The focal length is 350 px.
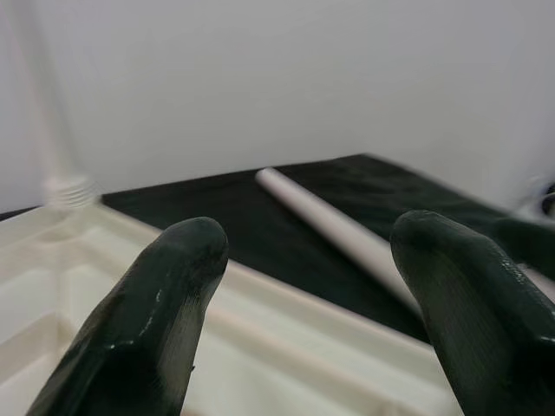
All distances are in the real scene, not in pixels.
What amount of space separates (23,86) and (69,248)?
17.0cm

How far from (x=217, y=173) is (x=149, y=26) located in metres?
0.204

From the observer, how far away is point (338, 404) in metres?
0.219

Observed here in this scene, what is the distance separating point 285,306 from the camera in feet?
0.932

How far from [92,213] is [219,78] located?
230mm

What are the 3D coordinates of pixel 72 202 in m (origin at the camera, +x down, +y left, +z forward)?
(-0.010, 0.230, 0.397)

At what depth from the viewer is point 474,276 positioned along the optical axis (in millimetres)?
65

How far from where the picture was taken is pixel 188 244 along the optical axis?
0.258 ft

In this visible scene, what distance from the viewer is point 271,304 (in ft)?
0.943

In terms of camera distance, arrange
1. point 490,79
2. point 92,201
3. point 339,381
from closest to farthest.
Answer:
point 339,381 < point 92,201 < point 490,79

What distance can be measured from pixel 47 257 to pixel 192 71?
0.878 ft

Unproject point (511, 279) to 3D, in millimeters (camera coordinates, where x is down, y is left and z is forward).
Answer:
(12, -44, 63)

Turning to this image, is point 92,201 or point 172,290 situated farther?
point 92,201

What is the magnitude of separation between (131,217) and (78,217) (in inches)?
2.29

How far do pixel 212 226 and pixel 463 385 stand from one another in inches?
2.66

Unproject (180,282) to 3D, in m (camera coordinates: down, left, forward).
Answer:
(0.014, 0.018, 0.067)

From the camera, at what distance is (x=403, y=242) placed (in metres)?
0.095

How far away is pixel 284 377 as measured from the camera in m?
0.235

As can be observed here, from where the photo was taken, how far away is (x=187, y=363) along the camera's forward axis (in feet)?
0.243

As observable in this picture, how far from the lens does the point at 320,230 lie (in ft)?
1.322

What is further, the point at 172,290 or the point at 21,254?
the point at 21,254

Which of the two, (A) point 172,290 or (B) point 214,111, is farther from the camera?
(B) point 214,111

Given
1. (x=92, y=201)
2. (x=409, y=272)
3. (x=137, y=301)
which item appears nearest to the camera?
(x=137, y=301)
